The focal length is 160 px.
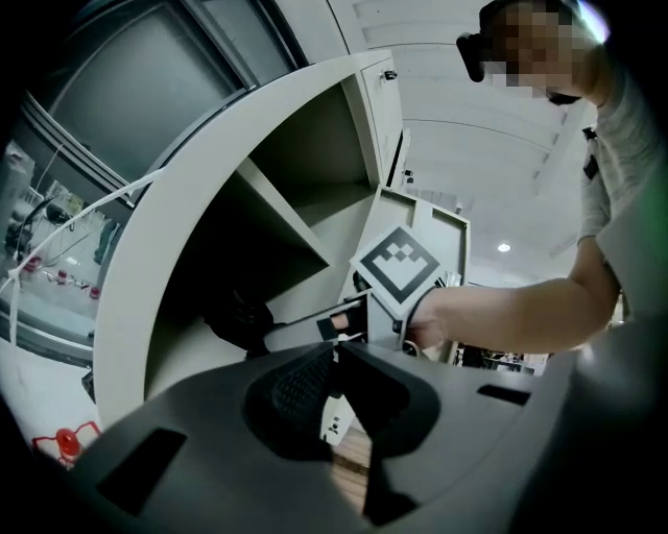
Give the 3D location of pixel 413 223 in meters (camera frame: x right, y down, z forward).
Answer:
(0.173, -0.097, 0.316)

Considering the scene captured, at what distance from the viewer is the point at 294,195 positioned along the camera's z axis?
461mm

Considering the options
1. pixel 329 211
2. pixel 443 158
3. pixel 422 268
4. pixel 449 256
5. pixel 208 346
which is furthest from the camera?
pixel 443 158

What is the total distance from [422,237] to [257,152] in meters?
0.499

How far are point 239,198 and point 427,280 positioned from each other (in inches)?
9.26

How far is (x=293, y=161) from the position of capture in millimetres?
374

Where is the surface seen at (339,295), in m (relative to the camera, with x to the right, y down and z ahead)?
(0.010, 0.054, 0.299)

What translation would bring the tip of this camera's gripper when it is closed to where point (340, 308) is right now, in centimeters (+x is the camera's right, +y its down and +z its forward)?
(-0.2, -1.5, 3.8)

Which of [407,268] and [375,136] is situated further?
[375,136]

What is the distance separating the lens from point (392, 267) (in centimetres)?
13.5

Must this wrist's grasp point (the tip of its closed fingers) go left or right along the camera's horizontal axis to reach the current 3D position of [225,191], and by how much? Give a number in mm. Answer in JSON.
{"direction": "left", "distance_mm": 149}

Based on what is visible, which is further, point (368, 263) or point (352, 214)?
point (352, 214)

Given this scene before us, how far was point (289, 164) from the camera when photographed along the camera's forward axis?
391 mm

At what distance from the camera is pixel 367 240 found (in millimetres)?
315

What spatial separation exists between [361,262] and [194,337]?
0.766ft

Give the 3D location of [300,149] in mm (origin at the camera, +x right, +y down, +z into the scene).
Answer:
(-84, -291, 329)

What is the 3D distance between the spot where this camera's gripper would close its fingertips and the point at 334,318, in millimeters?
41

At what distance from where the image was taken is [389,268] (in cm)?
13.5

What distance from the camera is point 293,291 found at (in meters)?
0.333

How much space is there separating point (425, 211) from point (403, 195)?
0.205 ft

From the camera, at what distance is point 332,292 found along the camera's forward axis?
0.306 m

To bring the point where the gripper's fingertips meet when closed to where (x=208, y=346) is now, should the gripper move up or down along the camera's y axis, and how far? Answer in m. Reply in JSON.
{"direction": "down", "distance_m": 0.048}

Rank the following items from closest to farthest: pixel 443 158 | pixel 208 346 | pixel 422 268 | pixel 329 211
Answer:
1. pixel 422 268
2. pixel 208 346
3. pixel 329 211
4. pixel 443 158

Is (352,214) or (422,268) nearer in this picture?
(422,268)

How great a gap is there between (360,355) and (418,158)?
205.6cm

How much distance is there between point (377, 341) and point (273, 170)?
536 mm

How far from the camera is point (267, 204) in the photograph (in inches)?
6.49
